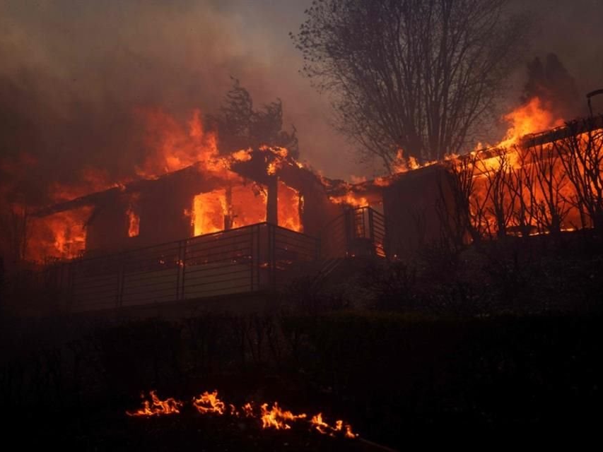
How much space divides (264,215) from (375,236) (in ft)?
20.6

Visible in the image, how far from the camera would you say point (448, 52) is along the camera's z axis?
23209 millimetres

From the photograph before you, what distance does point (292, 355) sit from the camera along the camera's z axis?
7.34 m

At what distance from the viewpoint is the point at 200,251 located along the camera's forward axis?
1905cm

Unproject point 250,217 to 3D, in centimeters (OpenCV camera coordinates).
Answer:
(-268, -43, 2415)

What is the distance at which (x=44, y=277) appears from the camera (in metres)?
20.1

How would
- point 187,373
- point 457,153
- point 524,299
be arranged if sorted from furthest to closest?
point 457,153, point 524,299, point 187,373

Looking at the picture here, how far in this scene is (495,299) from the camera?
31.7 ft

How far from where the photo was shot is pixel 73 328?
48.5 feet

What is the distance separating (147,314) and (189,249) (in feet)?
14.7

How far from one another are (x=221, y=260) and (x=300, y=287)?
394 cm

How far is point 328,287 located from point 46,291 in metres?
12.4

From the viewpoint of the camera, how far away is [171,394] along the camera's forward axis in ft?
23.0

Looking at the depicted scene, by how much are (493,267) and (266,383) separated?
22.3 ft

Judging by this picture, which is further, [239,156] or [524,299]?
[239,156]

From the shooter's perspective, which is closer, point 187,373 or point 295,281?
point 187,373

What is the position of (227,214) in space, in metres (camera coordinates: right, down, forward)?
(-3.54, -0.56, 21.93)

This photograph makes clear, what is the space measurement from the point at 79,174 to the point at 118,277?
40.9 feet

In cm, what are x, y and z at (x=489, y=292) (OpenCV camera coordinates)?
(409, 144, 1005)

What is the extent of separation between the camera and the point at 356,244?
719 inches

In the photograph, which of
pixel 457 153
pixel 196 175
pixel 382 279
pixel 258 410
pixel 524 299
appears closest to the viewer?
pixel 258 410

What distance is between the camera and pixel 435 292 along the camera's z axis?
10397mm

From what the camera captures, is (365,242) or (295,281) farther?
(365,242)
